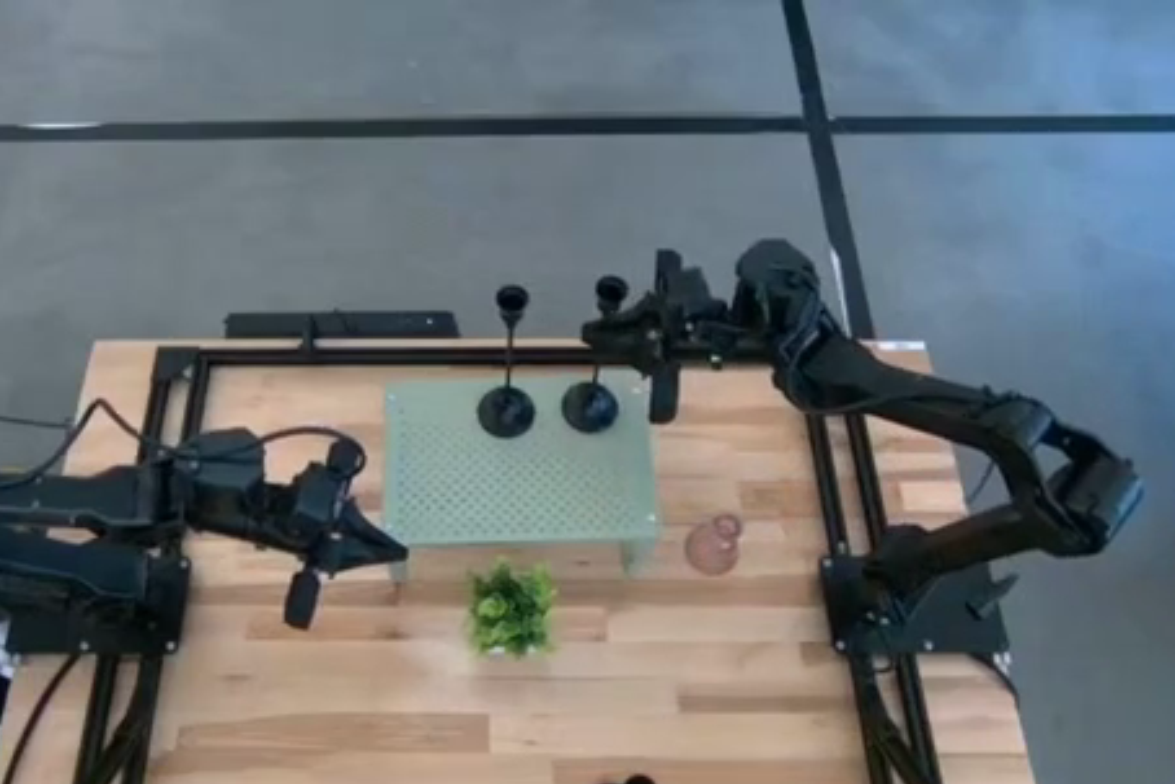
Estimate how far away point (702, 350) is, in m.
0.844
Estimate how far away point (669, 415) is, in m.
0.835
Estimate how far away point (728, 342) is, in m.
0.835
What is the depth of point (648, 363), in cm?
85.4
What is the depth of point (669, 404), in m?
0.818
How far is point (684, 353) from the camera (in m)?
0.849
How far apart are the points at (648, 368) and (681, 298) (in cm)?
9.3
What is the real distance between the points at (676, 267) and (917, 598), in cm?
47.1
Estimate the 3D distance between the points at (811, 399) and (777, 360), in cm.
5.0
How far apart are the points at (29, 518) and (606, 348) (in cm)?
58.4
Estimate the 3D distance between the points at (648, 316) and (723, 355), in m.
0.087
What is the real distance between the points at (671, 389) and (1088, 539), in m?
0.364
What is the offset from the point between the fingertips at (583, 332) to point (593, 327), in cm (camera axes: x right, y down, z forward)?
1.0, -0.5, -0.5
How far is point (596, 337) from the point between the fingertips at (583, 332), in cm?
2.0
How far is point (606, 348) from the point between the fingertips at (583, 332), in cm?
3.1
